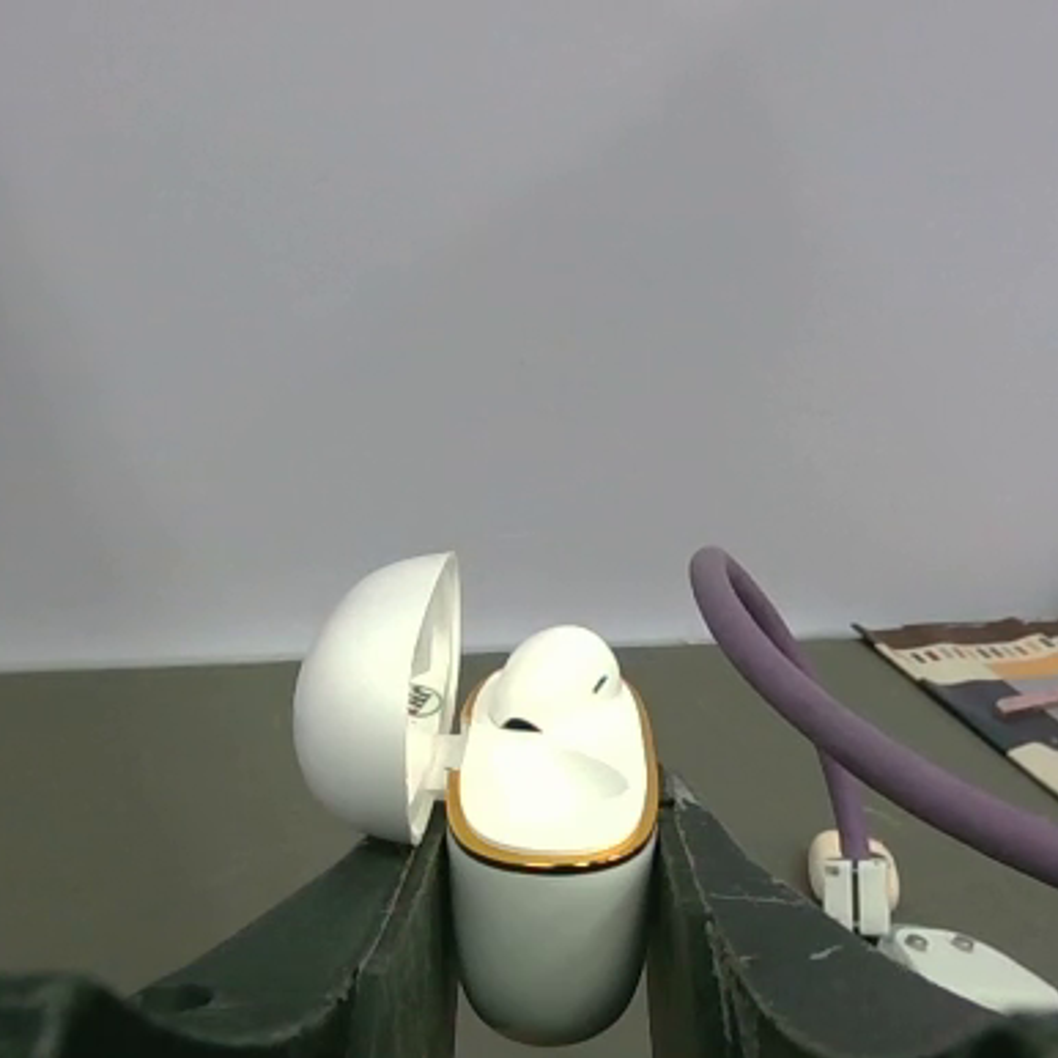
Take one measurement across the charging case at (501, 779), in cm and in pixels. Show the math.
True span ≈ 5.3 cm
Edges: (356, 585), (640, 965)
Span in pixels = √((640 - 356)² + (965 - 585)²) = 474 px
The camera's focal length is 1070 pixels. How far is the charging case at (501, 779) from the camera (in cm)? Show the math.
Depth = focal length × true span / span in pixels = 1070 × 5.3 / 474 = 12.0 cm
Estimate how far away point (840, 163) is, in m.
0.675
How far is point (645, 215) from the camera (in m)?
0.645
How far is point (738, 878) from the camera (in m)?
0.104
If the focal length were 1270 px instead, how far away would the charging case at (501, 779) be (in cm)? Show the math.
Depth = focal length × true span / span in pixels = 1270 × 5.3 / 474 = 14.2 cm
